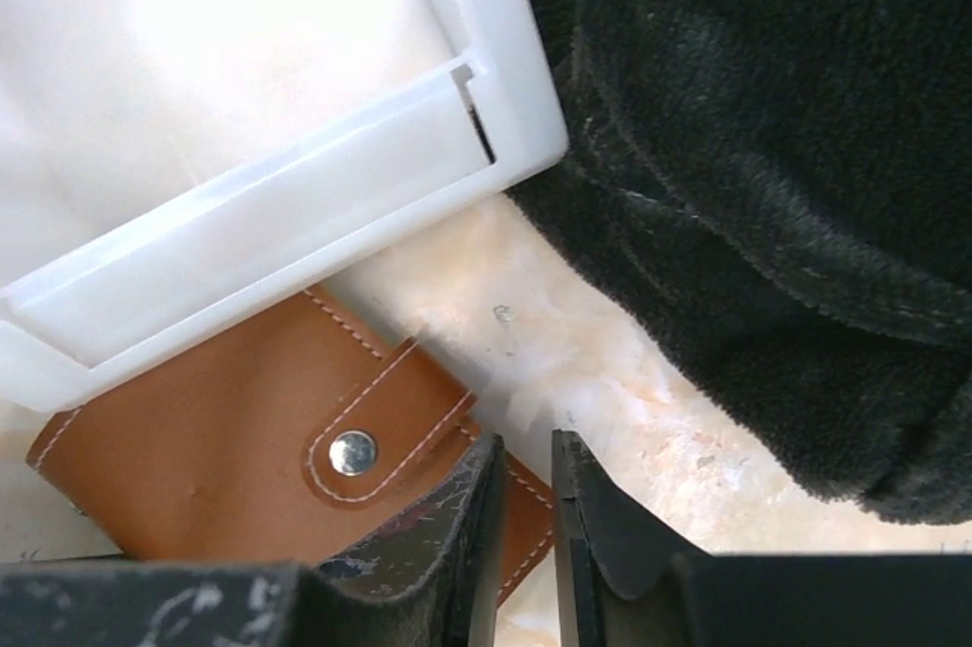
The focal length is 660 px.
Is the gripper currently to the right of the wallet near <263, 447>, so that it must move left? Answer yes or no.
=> Yes
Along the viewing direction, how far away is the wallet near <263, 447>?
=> 0.147 m
